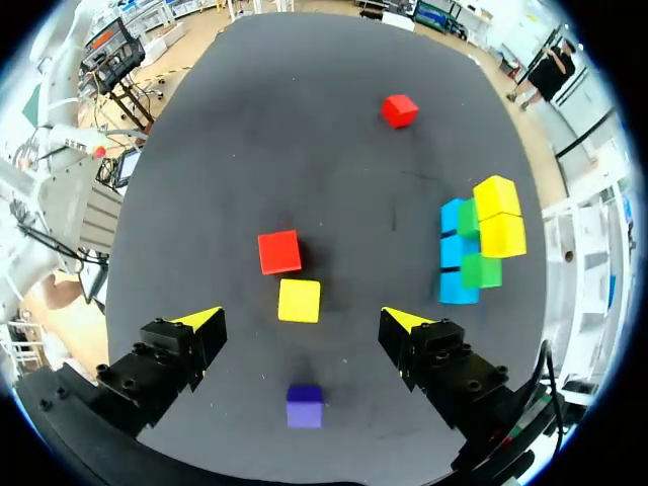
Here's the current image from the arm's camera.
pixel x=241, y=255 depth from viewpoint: 191 mm
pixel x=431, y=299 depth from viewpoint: 183 mm
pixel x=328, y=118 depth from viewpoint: 225 mm
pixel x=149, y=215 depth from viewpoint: 199 mm
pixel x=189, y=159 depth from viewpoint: 213 mm
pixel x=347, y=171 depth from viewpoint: 210 mm
